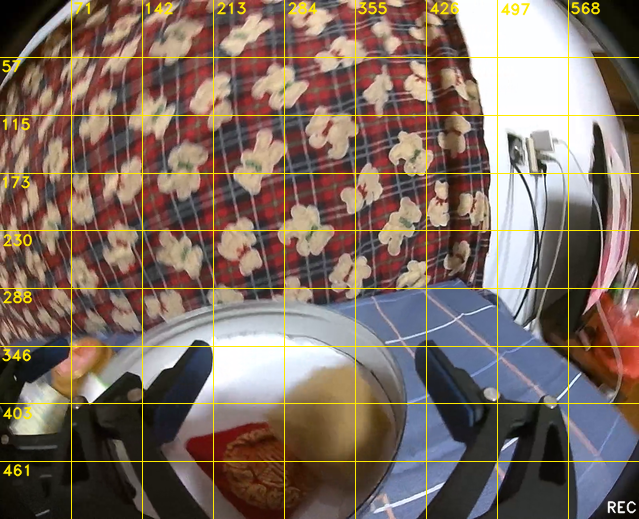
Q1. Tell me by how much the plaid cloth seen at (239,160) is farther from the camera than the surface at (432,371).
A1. About 0.207m further away.

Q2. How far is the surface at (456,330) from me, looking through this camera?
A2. Close to 0.280m.

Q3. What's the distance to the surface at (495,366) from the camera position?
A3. Estimated at 0.202m.

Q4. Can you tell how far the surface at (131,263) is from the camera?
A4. It's roughly 0.301m from the lens.

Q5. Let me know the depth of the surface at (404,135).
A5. Estimated at 0.316m.

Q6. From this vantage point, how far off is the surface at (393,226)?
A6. Looks like 0.363m.

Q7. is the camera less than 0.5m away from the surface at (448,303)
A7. Yes

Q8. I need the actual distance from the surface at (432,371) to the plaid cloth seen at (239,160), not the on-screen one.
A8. Approximately 0.319m.

